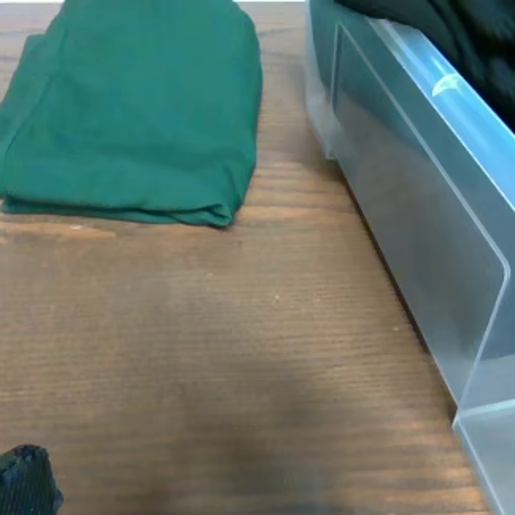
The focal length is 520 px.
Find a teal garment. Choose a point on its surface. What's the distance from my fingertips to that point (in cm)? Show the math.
Where the fingertips would meet: pixel (281, 470), depth ≈ 9.5 cm
Teal garment: pixel (118, 135), depth ≈ 31.6 cm
Ahead = object depth - fingertip depth = 31.6 - 9.5 = 22.1 cm
Right of the fingertips ≈ -10.2 cm
Down from the fingertips ≈ -12.7 cm
Straight-line distance = sqrt(ahead^2 + right^2 + down^2) = sqrt(22.1^2 + (-10.2)^2 + (-12.7)^2) = 27.5 cm
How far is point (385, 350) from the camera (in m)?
0.260
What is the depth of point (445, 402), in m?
0.244
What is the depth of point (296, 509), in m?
0.209
